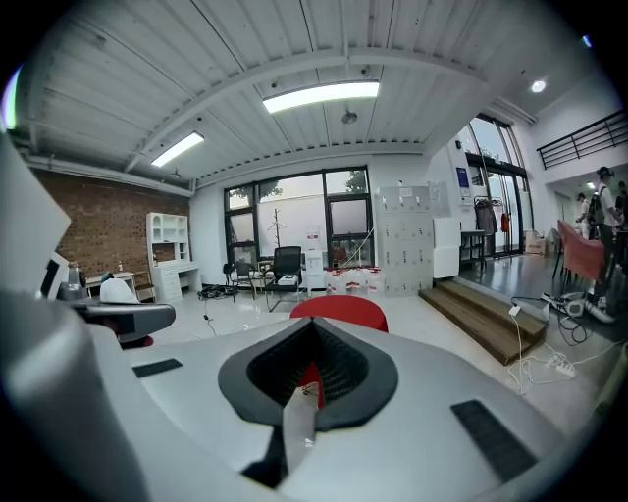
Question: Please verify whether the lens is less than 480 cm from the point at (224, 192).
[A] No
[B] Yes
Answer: [B] Yes

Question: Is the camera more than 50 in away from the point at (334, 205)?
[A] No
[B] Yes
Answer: [B] Yes

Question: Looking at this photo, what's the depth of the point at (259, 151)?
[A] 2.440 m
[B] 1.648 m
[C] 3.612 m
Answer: [A] 2.440 m

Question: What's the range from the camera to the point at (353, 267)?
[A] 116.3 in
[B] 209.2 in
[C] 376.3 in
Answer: [A] 116.3 in

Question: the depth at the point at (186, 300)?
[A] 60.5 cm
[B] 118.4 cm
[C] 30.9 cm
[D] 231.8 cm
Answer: [D] 231.8 cm

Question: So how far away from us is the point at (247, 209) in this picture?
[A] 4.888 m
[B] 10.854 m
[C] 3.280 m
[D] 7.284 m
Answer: [C] 3.280 m

